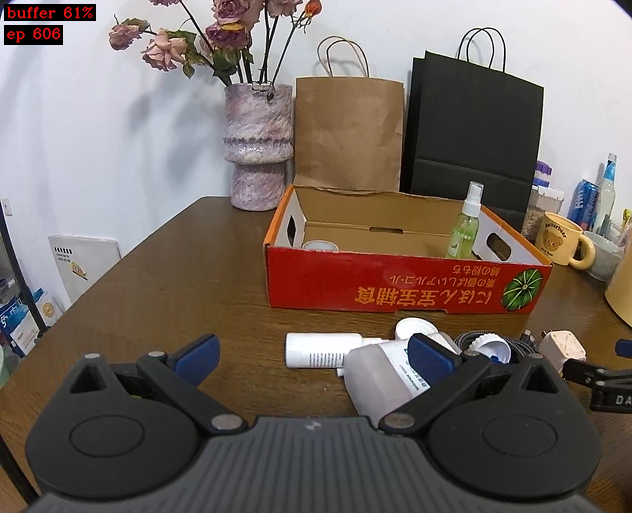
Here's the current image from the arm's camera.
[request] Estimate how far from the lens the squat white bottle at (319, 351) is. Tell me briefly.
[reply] Close to 21.7 centimetres.
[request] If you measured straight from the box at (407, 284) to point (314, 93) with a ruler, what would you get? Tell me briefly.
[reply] Close to 41.3 centimetres.
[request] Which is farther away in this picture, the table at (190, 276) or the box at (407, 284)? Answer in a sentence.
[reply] The table is further.
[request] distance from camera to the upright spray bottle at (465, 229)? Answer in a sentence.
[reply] I'd say 32.5 centimetres.
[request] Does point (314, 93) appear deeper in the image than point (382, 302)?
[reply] Yes
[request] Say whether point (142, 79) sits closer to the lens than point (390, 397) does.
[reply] No
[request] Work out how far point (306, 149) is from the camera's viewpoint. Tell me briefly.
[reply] Maybe 53.7 centimetres.
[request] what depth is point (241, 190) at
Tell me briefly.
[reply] About 53.2 centimetres from the camera.
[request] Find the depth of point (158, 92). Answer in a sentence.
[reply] It's roughly 54.4 centimetres from the lens.
